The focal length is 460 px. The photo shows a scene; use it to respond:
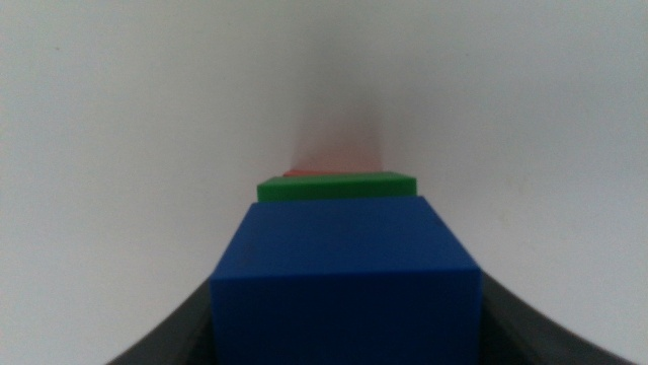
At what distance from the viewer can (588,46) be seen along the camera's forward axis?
230 millimetres

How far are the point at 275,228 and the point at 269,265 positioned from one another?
0.078ft

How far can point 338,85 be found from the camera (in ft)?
0.77

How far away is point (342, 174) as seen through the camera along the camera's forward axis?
0.22m

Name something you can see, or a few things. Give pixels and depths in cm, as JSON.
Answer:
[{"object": "green cube", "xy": [339, 187], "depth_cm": 18.4}, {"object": "blue cube", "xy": [344, 274], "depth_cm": 9.6}]

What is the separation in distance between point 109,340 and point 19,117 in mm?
129

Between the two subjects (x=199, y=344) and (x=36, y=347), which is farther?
(x=36, y=347)

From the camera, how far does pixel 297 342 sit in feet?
0.32

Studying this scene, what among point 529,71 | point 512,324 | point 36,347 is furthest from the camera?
point 36,347

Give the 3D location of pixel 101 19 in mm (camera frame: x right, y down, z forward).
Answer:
(-118, -86, 239)

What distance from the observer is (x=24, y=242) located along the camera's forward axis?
0.816 feet

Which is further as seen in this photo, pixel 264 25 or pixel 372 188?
pixel 264 25

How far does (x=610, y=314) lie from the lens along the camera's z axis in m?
0.24

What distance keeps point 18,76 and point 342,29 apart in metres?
0.17

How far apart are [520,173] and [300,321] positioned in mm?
177

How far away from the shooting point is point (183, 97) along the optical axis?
24.0 centimetres

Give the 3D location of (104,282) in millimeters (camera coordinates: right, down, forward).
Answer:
(-121, 53, 249)

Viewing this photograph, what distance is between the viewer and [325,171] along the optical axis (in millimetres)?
238
